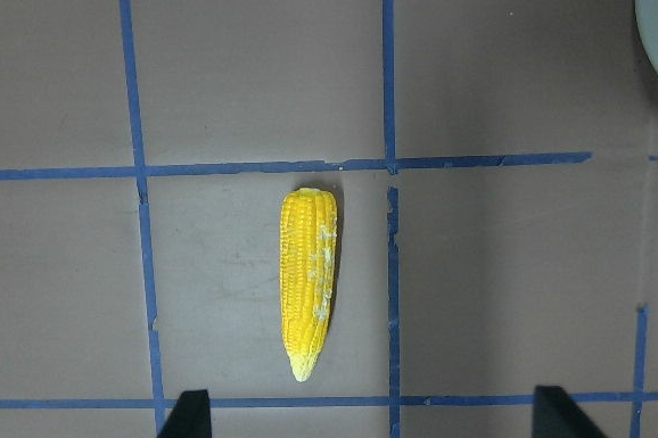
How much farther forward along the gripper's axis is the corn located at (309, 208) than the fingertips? About 303 millimetres along the axis.
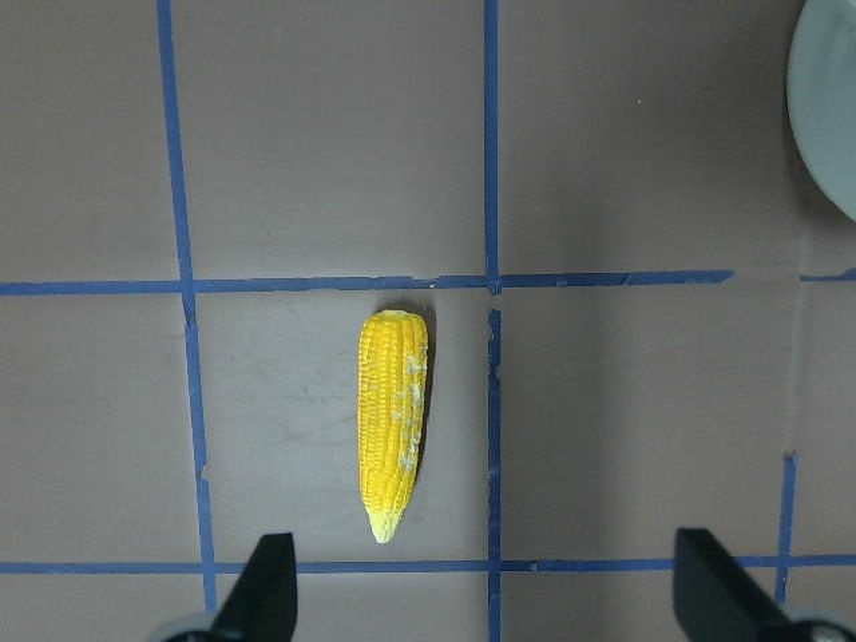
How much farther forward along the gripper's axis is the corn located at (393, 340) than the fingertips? About 289 millimetres along the axis.
